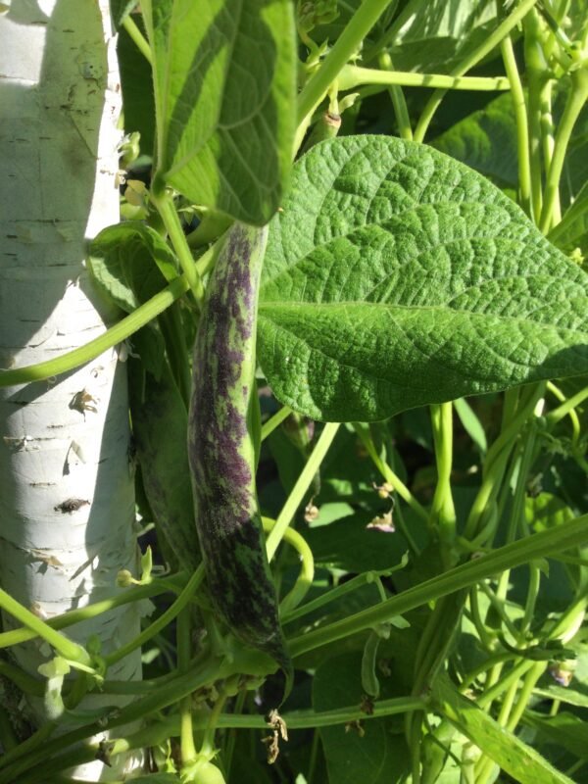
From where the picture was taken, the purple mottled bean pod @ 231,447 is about 0.419 m away.
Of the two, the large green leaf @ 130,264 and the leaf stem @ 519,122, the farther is the leaf stem.
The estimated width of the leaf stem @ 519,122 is 0.004 m.
